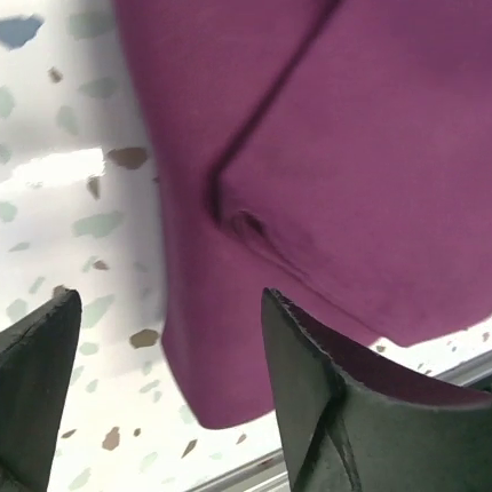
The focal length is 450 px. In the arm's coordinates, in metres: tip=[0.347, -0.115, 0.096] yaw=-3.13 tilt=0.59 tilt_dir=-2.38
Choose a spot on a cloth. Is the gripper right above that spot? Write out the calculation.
Cloth: at (372, 149)
Spot straight below the gripper: (99, 201)
Gap right in the image ≈ 0.122 m
Gap up in the image ≈ 0.026 m
Image right, in the arm's axes = (cos(yaw), sin(yaw)) = (cos(-3.13), sin(-3.13)) = (-1.000, -0.012)
Image up, in the arm's axes = (-sin(yaw), cos(yaw)) = (0.012, -1.000)
Move = gap right × image right + gap up × image up = 0.122 × (-1.000, -0.012) + 0.026 × (0.012, -1.000) = (-0.122, -0.027) m
New position = tip + move = (0.347, -0.115) + (-0.122, -0.027) = (0.225, -0.142) m
Distance to move = √((-0.122)² + (-0.027)²) = 0.125 m
Lined up (within 0.02 m)? 0.125 ≥ 0.02, so no
